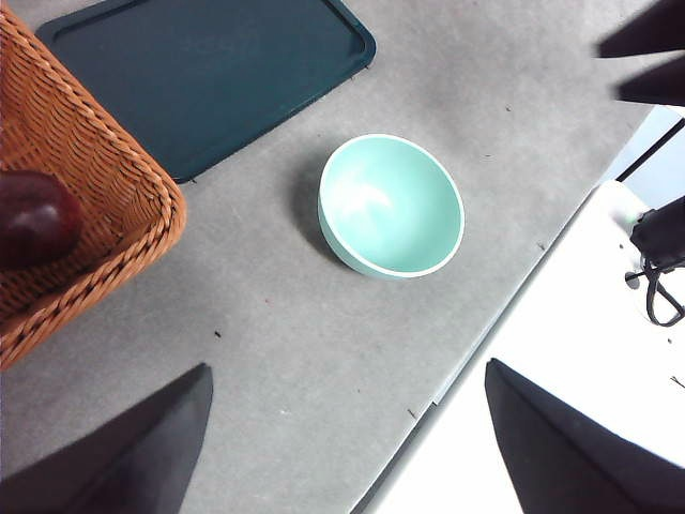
remaining stroke from fingertips to the basket near (58, 133) (inches) = 9
wrist-cam gripper alignment to the basket near (58, 133) (inches; use signs: + is right and up) = (-8, +1)
lens-to-red apple near (41, 220) distance (inches) = 11
remaining stroke from fingertips to the teal bowl near (391, 208) (inches) = 12
lateral correction for the teal bowl near (391, 208) = right
the red apple near (41, 220) lateral position vs fingertips (inches; positive means right) = -7
